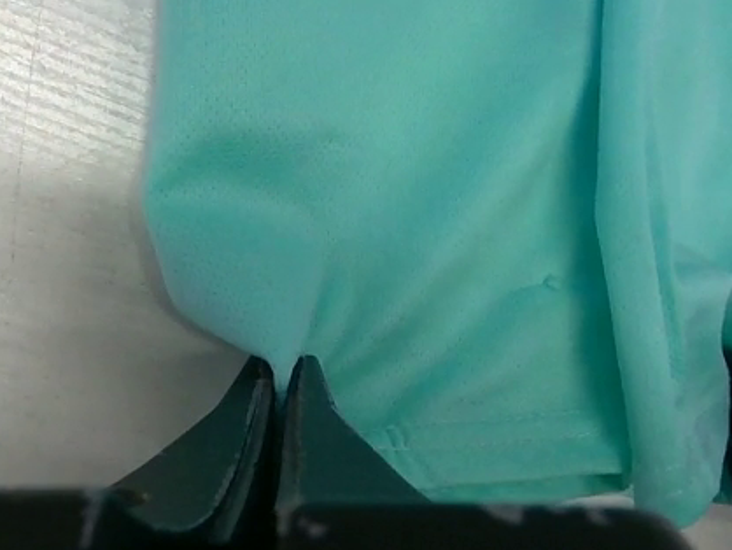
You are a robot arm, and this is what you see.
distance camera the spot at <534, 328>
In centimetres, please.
About 18 centimetres.
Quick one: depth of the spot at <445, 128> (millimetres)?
I'd say 170 millimetres.
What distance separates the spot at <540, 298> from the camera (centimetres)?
Approximately 19 centimetres.
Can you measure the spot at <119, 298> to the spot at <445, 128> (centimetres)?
Just about 9 centimetres.
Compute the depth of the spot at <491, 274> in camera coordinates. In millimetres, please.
About 179 millimetres.
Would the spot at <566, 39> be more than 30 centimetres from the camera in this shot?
nope
